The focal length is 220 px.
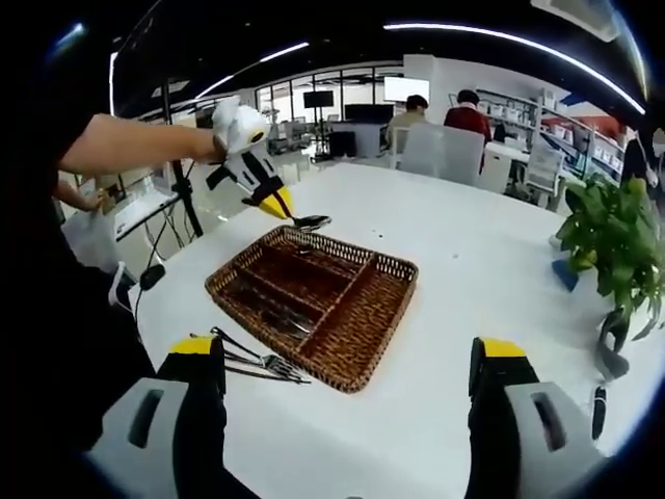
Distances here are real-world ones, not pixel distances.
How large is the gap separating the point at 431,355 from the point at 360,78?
613.8 centimetres

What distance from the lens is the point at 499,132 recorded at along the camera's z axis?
3.218 meters

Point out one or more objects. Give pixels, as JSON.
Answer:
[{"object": "spoon", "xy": [310, 221]}]

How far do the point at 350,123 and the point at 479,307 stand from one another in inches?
174.58

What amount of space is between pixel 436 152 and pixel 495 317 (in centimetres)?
95.1

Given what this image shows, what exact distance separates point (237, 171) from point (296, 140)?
19.054 feet

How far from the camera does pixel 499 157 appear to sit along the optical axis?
6.435 ft

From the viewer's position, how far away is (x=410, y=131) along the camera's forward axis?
1080 millimetres

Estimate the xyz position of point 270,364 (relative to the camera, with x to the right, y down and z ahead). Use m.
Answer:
(-0.114, 0.188, 0.287)

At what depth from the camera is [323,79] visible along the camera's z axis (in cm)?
478.6

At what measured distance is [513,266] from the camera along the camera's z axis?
0.469 m

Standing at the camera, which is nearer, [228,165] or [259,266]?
[228,165]

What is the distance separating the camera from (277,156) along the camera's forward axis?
16.306ft

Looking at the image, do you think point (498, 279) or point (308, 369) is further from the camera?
point (498, 279)

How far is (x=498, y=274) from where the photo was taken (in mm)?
449

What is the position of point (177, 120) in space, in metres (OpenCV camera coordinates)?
(-5.013, -3.671, 4.338)

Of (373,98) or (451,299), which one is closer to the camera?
(451,299)

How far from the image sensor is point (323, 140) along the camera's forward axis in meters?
4.641
